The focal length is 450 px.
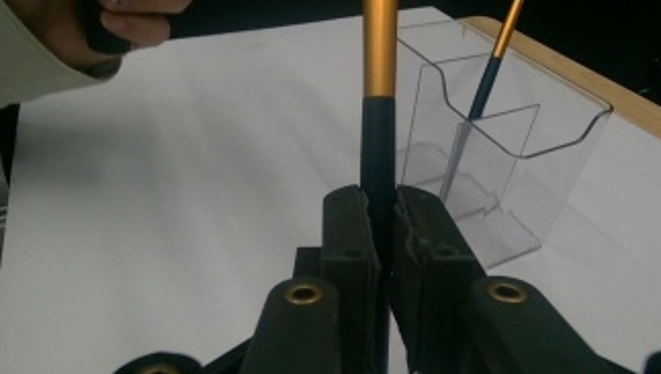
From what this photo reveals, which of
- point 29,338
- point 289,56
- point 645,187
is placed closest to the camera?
point 29,338

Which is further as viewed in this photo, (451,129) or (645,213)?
(645,213)

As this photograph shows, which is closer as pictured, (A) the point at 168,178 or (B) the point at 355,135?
(A) the point at 168,178

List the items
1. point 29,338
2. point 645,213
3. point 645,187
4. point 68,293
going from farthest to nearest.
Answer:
point 645,187
point 645,213
point 68,293
point 29,338

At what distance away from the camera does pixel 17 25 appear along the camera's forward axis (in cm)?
23.4

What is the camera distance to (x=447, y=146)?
0.252 m

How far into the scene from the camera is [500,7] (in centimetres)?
138.4

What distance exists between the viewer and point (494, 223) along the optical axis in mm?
247

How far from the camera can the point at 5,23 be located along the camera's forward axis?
23.3 centimetres

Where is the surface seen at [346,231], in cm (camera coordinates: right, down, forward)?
(0.3, 0.8, 7.8)

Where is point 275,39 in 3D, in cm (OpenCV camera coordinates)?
(-6.2, -16.7, 51.1)

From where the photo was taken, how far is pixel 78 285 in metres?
0.247

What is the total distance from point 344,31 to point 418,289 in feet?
1.661

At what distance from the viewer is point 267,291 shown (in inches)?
9.78

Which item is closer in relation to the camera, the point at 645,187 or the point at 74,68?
the point at 74,68

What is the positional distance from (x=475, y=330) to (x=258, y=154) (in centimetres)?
29.5

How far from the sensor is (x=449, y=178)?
24.8cm

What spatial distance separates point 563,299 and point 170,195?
256 mm

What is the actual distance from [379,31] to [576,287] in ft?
0.787

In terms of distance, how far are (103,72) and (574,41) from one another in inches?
59.69

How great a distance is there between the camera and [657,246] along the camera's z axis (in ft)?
0.937

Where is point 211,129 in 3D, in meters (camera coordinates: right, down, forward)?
(-0.097, -0.047, 0.368)

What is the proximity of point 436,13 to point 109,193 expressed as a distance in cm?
48.4
